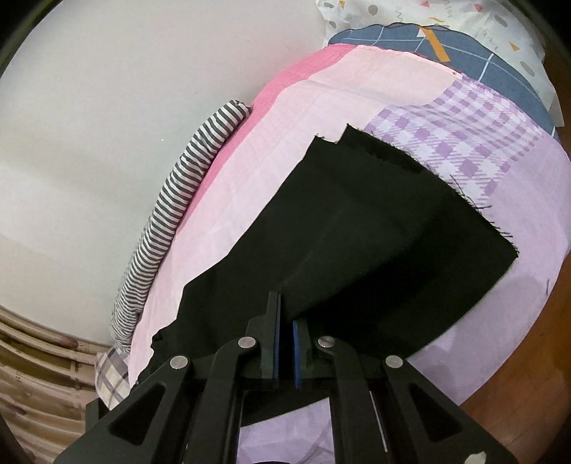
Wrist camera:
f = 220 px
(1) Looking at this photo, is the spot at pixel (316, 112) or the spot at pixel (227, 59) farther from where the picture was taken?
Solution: the spot at pixel (227, 59)
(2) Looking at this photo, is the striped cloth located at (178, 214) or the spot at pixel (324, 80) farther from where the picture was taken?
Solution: the striped cloth located at (178, 214)
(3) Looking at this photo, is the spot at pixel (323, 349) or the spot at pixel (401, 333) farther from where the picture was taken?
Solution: the spot at pixel (401, 333)
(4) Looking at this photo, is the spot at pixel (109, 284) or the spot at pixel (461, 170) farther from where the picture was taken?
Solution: the spot at pixel (109, 284)
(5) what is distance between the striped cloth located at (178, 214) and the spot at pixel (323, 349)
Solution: It's about 52.6 centimeters.
